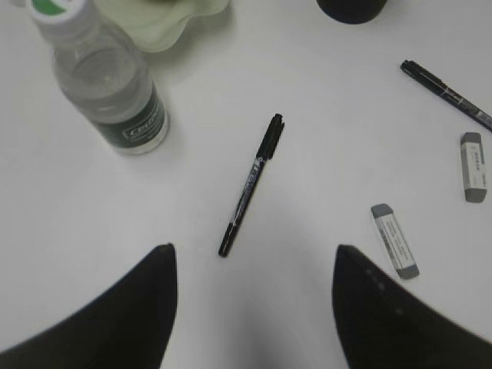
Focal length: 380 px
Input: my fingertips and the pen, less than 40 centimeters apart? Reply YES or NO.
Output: YES
